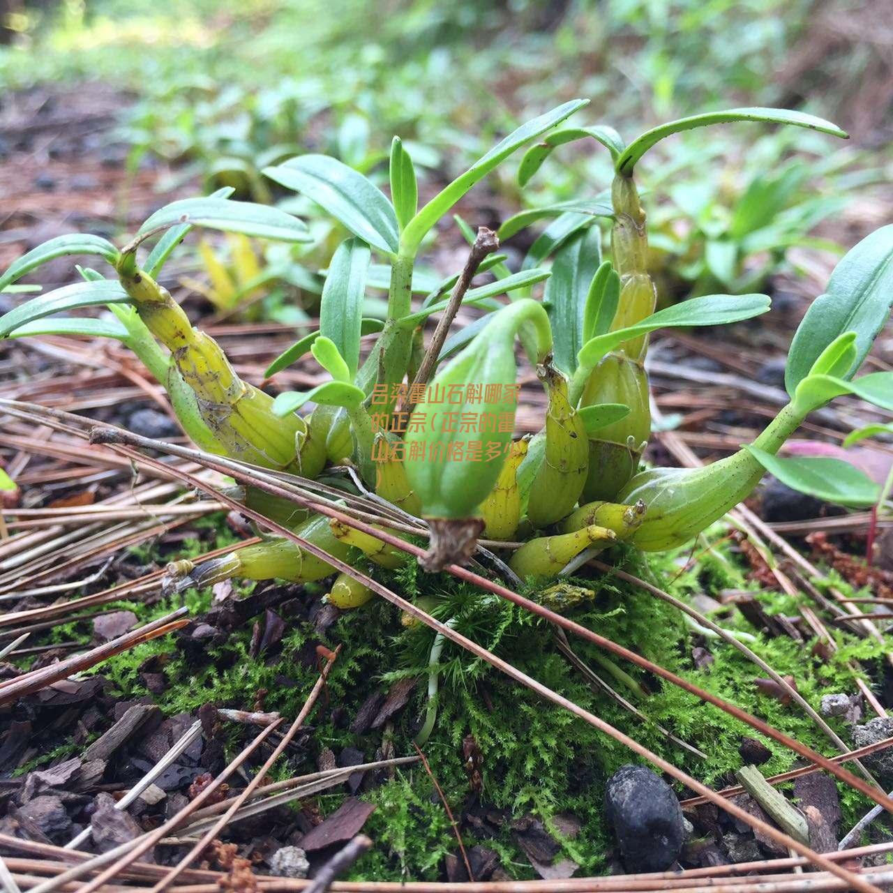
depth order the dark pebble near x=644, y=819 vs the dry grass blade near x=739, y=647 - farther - The dry grass blade.
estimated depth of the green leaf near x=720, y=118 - 5 inches.
